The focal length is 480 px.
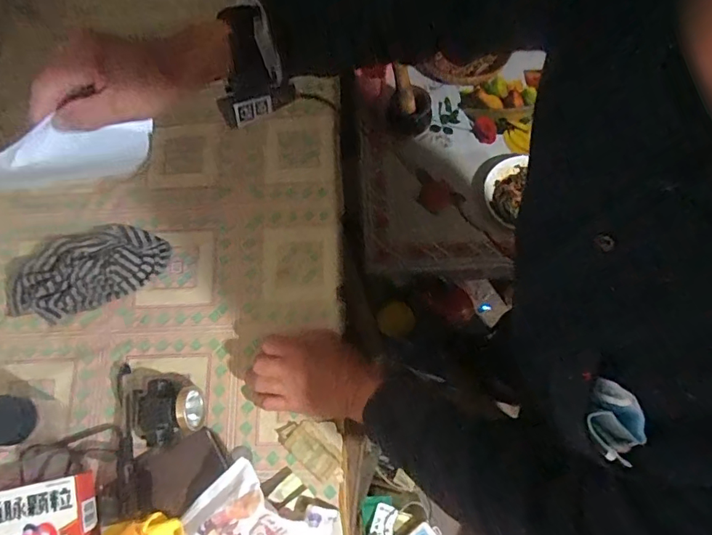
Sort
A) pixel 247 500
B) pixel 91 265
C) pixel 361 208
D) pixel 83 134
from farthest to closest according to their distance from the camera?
pixel 361 208
pixel 91 265
pixel 247 500
pixel 83 134

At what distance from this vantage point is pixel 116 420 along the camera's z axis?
55.2 cm

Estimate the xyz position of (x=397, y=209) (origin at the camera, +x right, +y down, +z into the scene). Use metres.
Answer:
(0.092, -0.127, 1.053)

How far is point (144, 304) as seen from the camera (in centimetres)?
59.2

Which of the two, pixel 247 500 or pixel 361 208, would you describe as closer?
pixel 247 500

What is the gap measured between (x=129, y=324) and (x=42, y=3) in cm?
59.4

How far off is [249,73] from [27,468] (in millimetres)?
496

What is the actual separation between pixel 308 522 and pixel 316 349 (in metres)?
0.17

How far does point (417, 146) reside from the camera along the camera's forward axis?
1.11 meters

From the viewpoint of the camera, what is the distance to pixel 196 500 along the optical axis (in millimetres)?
491

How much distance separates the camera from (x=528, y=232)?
1.02m

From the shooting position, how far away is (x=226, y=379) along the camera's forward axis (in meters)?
0.56

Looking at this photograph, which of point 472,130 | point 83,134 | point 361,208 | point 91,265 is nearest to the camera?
point 83,134

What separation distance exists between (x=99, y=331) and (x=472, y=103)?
959 mm

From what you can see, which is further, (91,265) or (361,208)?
(361,208)

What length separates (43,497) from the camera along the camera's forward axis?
48.8 centimetres

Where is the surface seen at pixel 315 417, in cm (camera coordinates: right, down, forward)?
(-4.5, 16.8, 53.4)

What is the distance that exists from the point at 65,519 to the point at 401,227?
76.2cm

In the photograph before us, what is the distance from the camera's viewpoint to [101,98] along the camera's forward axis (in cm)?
36.1

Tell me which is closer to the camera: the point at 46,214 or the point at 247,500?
the point at 247,500

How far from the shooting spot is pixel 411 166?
1.10 metres

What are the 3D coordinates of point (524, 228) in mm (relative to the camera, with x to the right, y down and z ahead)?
(356, -83, 1009)

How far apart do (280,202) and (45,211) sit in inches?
12.12
